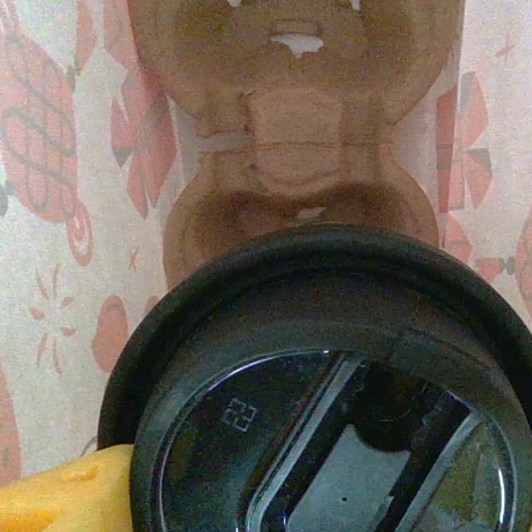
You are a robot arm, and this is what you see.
The takeout coffee at <334, 448> sits 1.5 centimeters from the gripper's fingertips.
